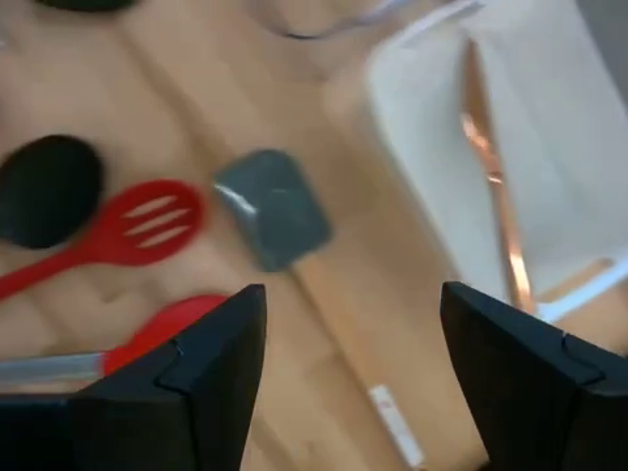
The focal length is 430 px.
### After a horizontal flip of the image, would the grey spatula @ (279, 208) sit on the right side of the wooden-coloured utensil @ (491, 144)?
Yes.

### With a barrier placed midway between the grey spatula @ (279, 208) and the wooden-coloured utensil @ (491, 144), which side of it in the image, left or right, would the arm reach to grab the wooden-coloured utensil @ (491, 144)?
Right.

